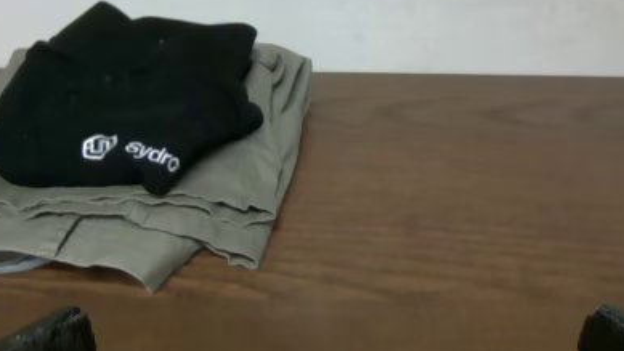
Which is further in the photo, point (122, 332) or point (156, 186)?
point (156, 186)

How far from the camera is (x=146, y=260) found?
12.77 inches

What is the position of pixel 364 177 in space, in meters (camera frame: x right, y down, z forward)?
(0.045, 0.001, 0.434)

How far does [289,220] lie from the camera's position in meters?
0.390

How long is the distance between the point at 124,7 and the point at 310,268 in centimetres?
40.2

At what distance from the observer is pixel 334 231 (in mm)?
378

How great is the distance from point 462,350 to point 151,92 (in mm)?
274

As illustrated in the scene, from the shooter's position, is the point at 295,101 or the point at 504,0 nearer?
the point at 295,101

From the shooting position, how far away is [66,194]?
348 millimetres

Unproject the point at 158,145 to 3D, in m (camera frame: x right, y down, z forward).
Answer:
(-0.098, -0.020, 0.340)

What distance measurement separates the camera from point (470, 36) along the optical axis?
0.581 meters

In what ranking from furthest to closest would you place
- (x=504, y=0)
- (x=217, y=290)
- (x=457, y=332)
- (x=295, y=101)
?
(x=504, y=0), (x=295, y=101), (x=217, y=290), (x=457, y=332)

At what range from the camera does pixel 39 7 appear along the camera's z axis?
0.590 meters

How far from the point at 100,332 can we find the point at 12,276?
84mm

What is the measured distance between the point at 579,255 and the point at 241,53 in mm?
309

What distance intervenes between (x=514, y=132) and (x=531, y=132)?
17mm

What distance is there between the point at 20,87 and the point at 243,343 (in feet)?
0.794

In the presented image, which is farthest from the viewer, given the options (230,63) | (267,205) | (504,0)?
(504,0)

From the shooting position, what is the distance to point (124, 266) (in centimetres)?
31.8

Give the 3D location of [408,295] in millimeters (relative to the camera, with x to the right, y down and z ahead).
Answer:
(60, 75, 325)

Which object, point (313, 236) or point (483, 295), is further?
point (313, 236)

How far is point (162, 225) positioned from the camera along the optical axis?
33.9 centimetres

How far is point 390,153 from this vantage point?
1.526ft
